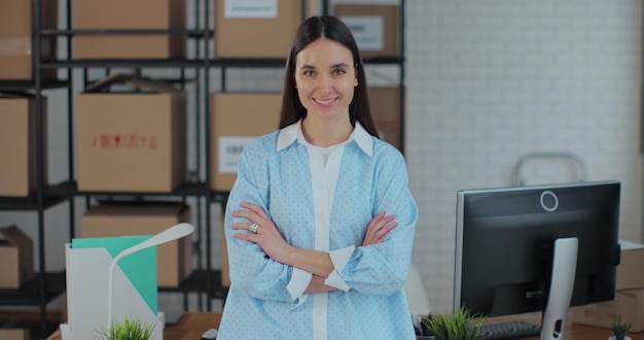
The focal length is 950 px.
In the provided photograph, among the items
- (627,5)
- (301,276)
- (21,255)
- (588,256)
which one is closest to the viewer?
(301,276)

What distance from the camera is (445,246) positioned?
222 inches

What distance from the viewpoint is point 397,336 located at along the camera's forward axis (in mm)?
2254

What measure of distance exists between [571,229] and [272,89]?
10.3ft

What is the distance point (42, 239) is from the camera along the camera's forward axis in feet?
12.8

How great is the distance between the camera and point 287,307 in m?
2.19

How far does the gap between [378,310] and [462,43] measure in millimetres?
3487

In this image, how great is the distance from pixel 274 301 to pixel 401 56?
2005mm

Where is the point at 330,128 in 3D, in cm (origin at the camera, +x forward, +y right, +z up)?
(226, 2, 10)

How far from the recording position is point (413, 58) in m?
5.50

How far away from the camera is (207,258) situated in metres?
3.92

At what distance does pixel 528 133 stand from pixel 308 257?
3.61 meters

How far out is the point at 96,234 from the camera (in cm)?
384

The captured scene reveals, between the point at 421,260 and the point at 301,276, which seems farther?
the point at 421,260

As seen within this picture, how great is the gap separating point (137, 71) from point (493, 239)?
2057 mm

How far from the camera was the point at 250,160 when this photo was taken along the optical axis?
2.29 m

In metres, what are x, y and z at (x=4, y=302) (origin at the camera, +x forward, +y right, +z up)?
(3.90, -1.30, -0.54)

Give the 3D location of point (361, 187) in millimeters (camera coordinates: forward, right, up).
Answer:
(2238, 93, -40)

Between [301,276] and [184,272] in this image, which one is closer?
[301,276]

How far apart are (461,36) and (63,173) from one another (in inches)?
95.0

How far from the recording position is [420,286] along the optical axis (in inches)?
157

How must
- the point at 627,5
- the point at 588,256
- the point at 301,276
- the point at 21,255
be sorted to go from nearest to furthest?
the point at 301,276 → the point at 588,256 → the point at 21,255 → the point at 627,5
